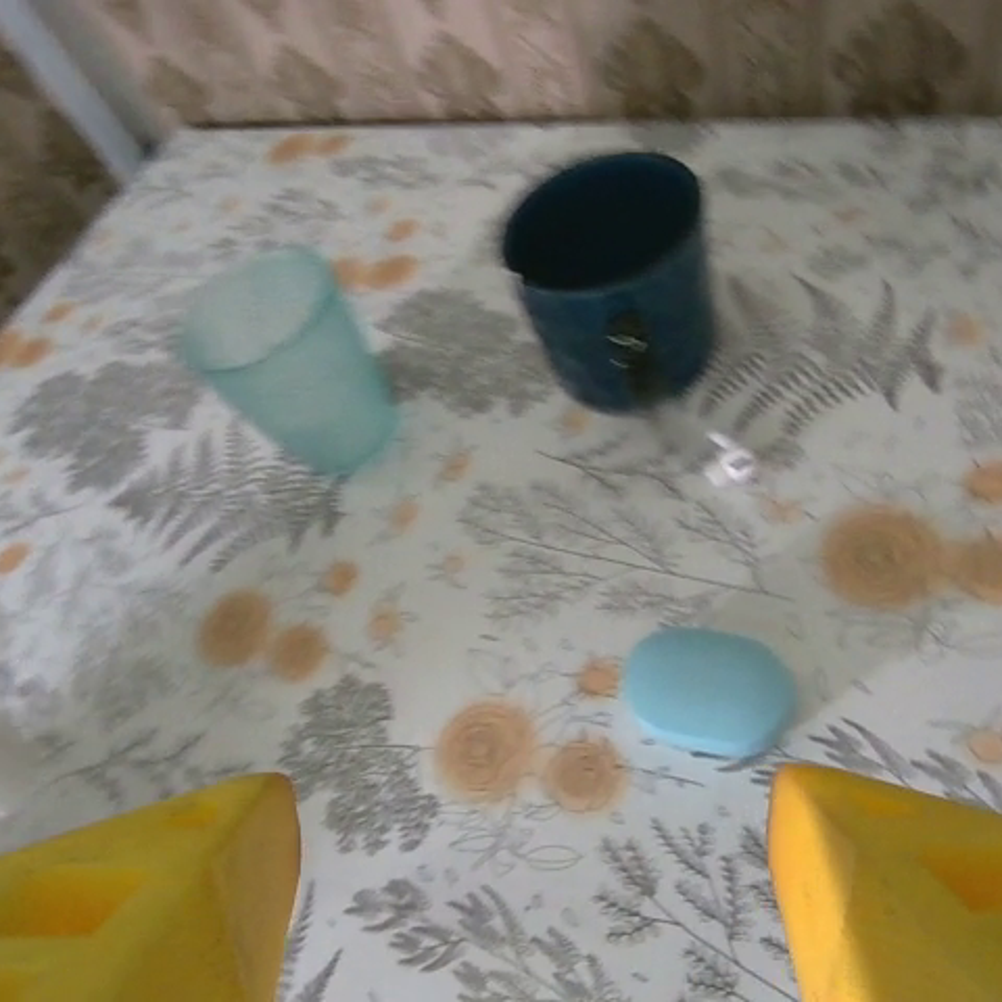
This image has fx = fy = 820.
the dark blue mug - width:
7.8cm
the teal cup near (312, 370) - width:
6.7cm
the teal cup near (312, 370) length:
10.8cm
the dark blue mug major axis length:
11.5cm
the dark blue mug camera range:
38.5cm
